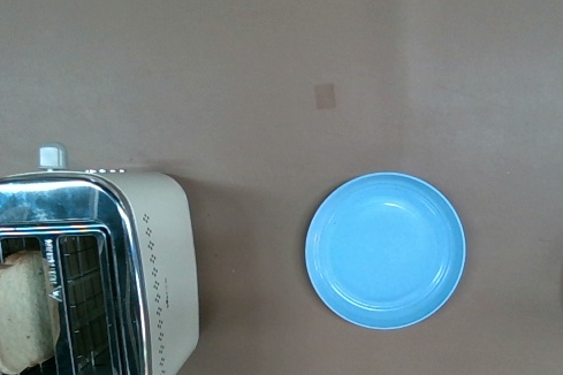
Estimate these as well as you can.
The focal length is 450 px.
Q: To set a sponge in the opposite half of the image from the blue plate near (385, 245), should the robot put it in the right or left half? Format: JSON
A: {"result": "left"}
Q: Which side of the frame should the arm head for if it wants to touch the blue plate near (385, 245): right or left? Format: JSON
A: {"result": "right"}
